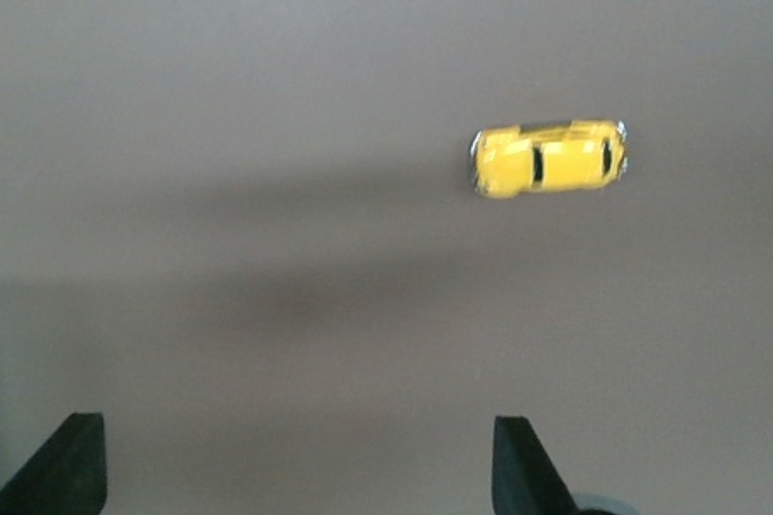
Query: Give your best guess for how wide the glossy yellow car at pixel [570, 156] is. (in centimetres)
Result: 4.8 cm
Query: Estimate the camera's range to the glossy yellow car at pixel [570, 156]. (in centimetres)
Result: 45.3 cm
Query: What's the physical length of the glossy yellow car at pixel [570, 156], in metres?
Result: 0.110 m
